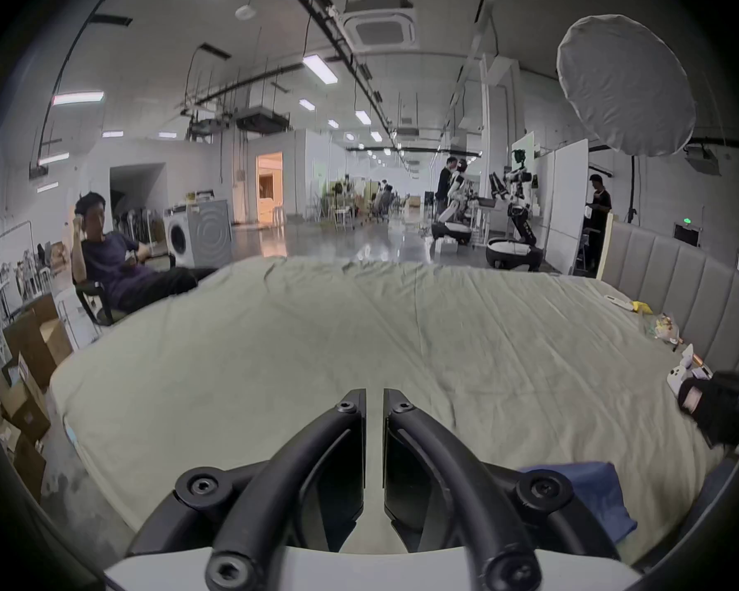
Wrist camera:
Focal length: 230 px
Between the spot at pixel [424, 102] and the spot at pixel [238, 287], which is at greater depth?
spot at pixel [424, 102]
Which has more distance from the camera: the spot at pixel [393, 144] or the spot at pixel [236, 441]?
spot at pixel [393, 144]
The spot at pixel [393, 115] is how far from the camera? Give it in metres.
6.17
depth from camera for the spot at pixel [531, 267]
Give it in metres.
2.39
